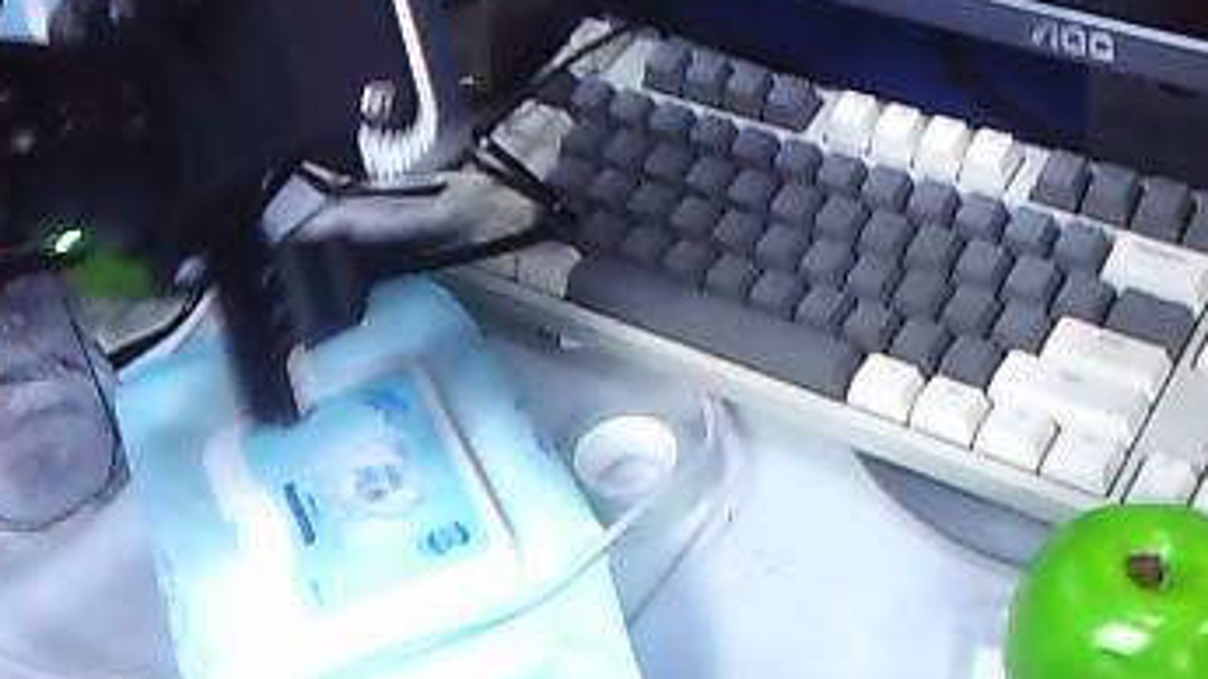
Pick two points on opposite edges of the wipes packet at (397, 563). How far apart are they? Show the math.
Physical size ≈ 12.9 cm
Endpoints: (177, 637), (586, 501)
Apparent size = √((586 − 177)² + (637 − 501)²) = 431 px
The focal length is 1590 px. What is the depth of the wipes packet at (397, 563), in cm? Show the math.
Distance from the camera = focal length × physical size ÷ apparent size = 1590 × 12.9 ÷ 431 = 47.6 cm
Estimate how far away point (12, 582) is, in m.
0.553
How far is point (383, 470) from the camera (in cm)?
51.6
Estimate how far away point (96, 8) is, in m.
0.447
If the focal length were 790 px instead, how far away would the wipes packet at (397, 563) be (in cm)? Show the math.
Distance from the camera = focal length × physical size ÷ apparent size = 790 × 12.9 ÷ 431 = 23.6 cm
